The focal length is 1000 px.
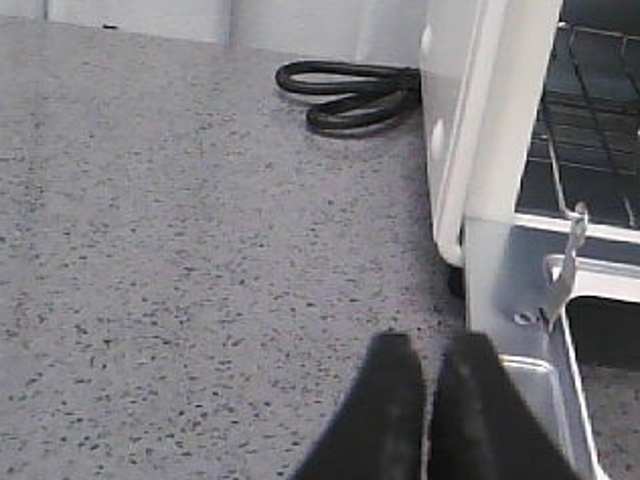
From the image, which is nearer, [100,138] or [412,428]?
[412,428]

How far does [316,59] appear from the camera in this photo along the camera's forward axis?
2.036ft

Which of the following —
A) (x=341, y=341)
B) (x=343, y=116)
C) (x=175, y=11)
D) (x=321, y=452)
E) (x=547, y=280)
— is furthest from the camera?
(x=175, y=11)

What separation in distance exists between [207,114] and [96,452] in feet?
0.821

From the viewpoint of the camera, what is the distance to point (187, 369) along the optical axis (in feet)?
1.130

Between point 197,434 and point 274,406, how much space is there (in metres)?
0.027

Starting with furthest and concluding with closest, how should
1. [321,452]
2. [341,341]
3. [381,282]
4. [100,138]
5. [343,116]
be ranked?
[343,116], [100,138], [381,282], [341,341], [321,452]

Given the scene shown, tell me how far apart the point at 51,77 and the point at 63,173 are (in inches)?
4.36

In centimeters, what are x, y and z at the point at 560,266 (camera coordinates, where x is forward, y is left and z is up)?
(34.0, -8.2, -0.9)

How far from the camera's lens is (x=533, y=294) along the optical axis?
327 millimetres

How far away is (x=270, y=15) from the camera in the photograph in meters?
0.617

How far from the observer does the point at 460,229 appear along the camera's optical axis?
1.192ft

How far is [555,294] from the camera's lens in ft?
1.046

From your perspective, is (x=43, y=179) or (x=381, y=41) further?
(x=381, y=41)

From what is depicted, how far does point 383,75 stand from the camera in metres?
0.564

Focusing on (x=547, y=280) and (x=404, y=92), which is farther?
(x=404, y=92)

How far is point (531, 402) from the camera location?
28.6 centimetres

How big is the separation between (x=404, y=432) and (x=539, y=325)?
232mm

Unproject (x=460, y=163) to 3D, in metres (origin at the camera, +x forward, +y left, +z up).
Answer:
(0.349, -0.049, 0.027)

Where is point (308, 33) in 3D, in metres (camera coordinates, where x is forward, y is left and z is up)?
(0.621, 0.008, 0.129)

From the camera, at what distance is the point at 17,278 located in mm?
381

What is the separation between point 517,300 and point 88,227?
0.183m

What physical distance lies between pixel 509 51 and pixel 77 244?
7.30 inches
